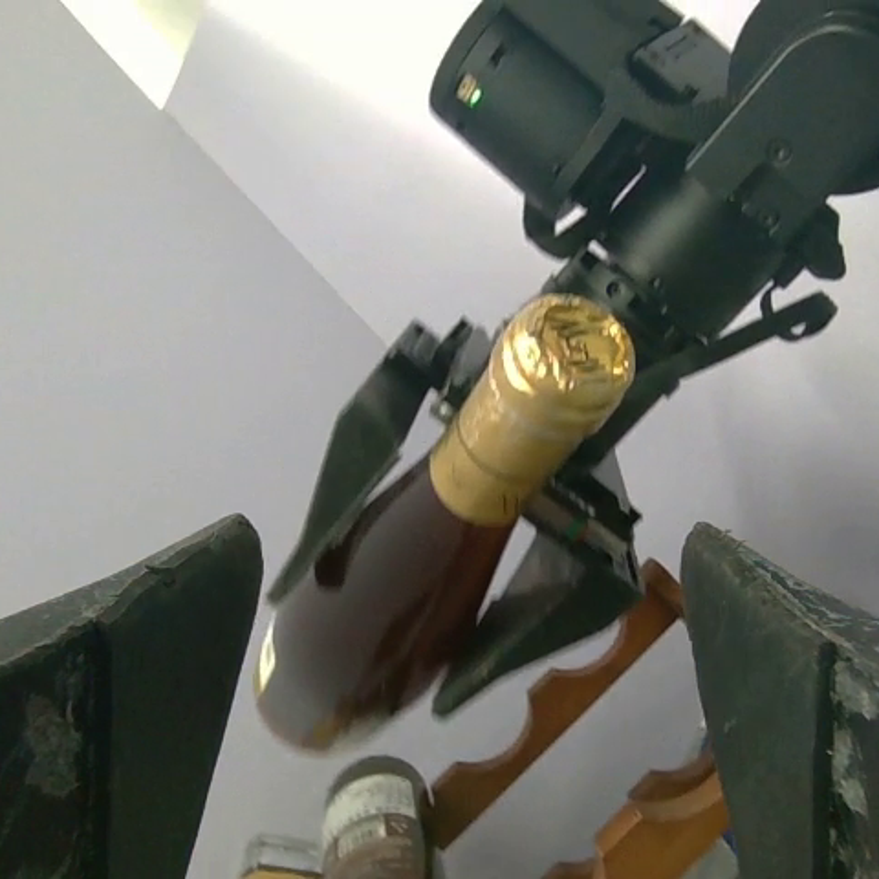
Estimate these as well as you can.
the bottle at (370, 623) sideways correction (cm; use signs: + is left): 3.6
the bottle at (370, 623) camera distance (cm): 25.4
